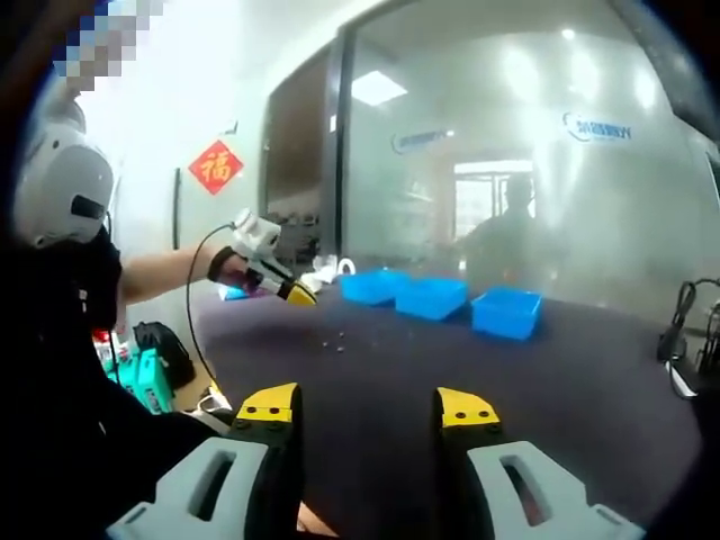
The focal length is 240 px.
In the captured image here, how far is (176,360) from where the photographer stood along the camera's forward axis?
1.097 meters

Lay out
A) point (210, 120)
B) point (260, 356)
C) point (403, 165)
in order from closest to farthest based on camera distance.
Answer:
point (260, 356) < point (403, 165) < point (210, 120)

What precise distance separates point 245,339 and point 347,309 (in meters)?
0.235

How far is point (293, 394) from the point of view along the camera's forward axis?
0.304 feet

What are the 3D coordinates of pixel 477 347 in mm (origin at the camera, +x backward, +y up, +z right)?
(-329, -107, 160)

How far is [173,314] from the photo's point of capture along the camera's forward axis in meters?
1.299

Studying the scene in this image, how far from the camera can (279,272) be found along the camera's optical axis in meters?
0.410

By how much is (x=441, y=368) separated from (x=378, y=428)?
0.127 meters

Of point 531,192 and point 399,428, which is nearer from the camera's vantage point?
point 399,428

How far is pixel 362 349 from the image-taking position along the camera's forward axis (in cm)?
34.2

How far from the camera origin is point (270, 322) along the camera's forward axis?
43.8 centimetres

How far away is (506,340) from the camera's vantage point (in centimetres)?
33.8

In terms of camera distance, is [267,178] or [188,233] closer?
[188,233]

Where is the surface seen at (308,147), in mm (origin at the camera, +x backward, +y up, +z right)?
(-1290, 804, -398)

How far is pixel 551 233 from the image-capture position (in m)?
0.520

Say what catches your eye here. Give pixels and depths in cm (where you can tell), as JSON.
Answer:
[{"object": "bins", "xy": [431, 297], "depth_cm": 45.0}, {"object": "glass wall", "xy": [506, 169]}, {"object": "loose nuts", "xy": [324, 344], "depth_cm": 35.5}]

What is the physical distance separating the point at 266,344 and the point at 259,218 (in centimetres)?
20.6

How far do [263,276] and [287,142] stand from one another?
150.9cm
